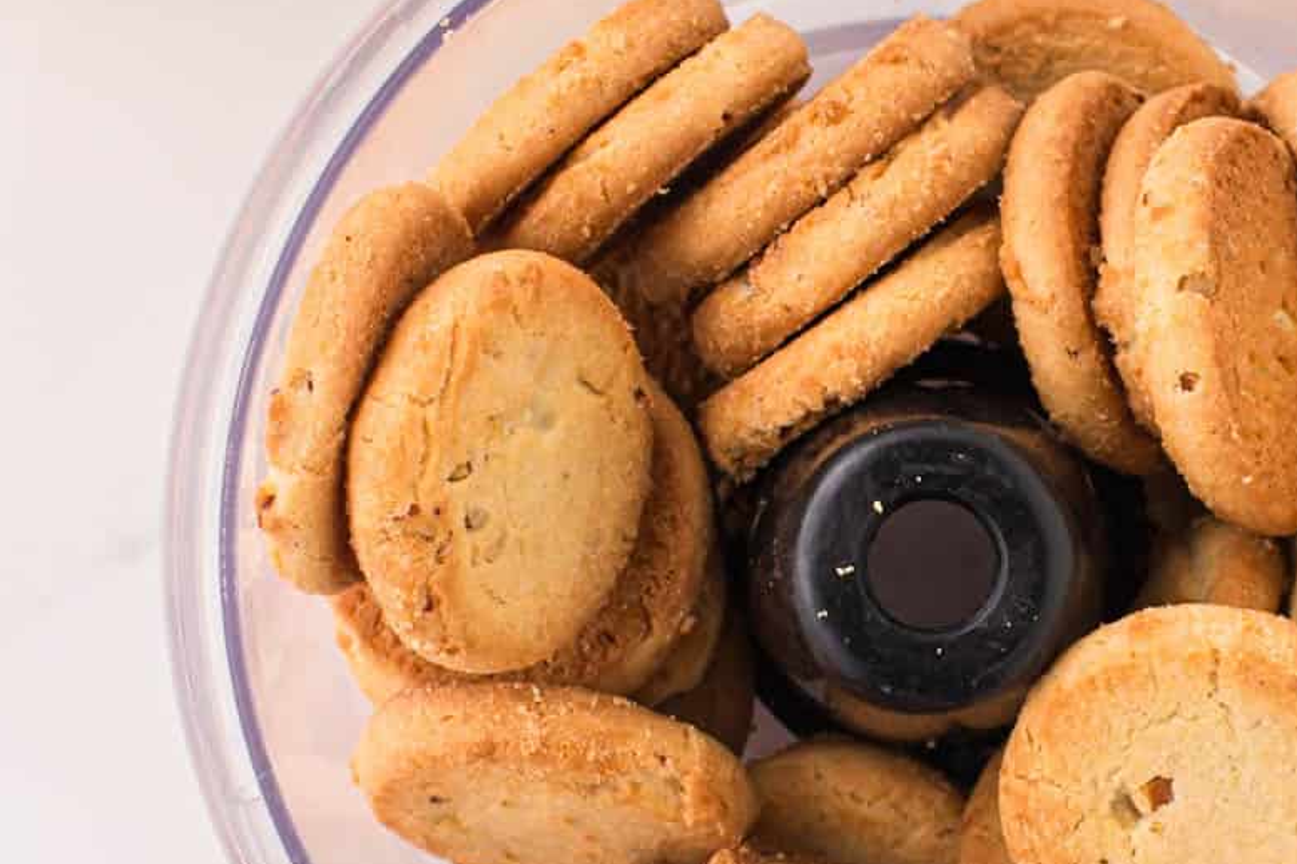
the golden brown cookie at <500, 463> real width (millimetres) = 53
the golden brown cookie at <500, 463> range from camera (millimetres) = 535
